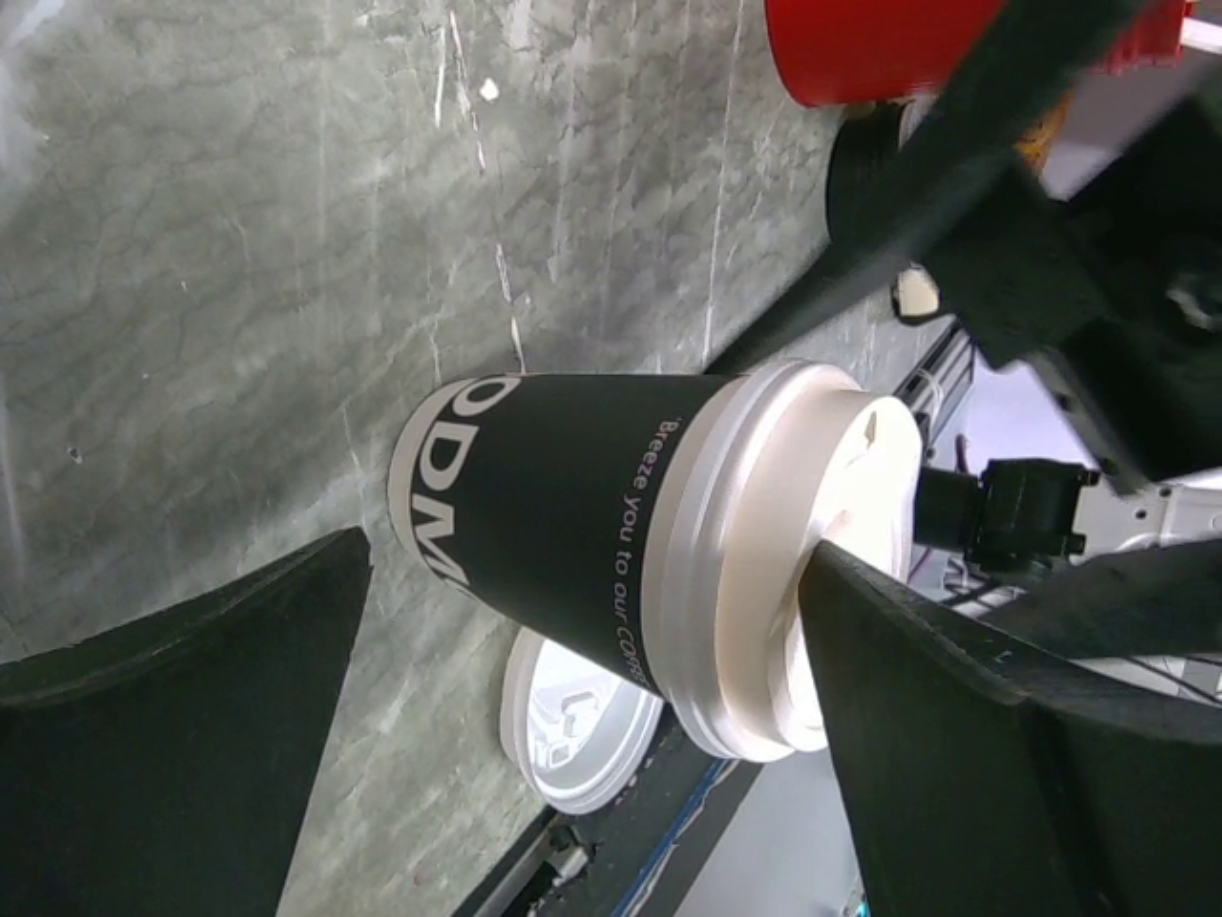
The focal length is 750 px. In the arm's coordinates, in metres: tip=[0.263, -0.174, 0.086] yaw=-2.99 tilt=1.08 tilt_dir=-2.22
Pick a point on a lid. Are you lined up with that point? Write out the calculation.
Lid: pixel (579, 726)
Spot straight below the gripper: (578, 552)
Gap right in the picture ≈ 0.095 m
Gap up in the picture ≈ -0.115 m
Picture right, in the arm's axes = (cos(yaw), sin(yaw)) = (cos(-2.99), sin(-2.99)) = (-0.989, -0.151)
Picture up, in the arm's axes = (-sin(yaw), cos(yaw)) = (0.151, -0.989)
Move = gap right * picture right + gap up * picture up = 0.095 * (-0.989, -0.151) + (-0.115) * (0.151, -0.989) = (-0.111, 0.099) m
New position = tip + move = (0.263, -0.174) + (-0.111, 0.099) = (0.152, -0.075) m
Distance to move = sqrt((-0.111)^2 + 0.099^2) = 0.149 m
Lined up (within 0.02 m)? 0.149 >= 0.02, so no
